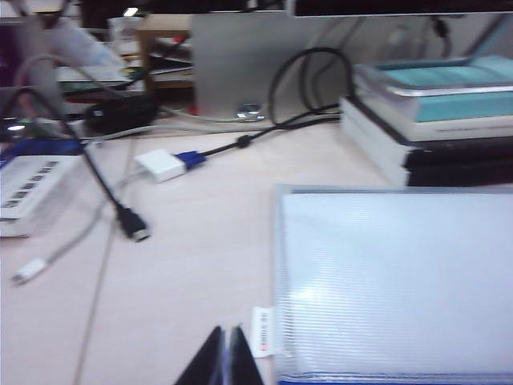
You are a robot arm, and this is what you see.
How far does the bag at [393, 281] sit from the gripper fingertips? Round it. That's about 0.24 m.
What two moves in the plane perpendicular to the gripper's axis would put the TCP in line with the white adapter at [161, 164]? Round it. It's 0.12 m to the left and 0.11 m down in the gripper's frame.
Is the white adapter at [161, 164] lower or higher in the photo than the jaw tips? In the photo, the white adapter at [161, 164] appears higher than the jaw tips.
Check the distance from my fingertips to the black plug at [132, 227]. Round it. Around 0.28 m, I'd say.
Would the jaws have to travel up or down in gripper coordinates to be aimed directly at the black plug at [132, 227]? In the end effector's frame, pointing straight at the black plug at [132, 227] requires the gripper to move down.
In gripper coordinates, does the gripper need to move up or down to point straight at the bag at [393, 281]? In gripper coordinates, the vertical direction toward the bag at [393, 281] is down.
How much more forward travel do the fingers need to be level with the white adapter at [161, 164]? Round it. Still 0.35 m.
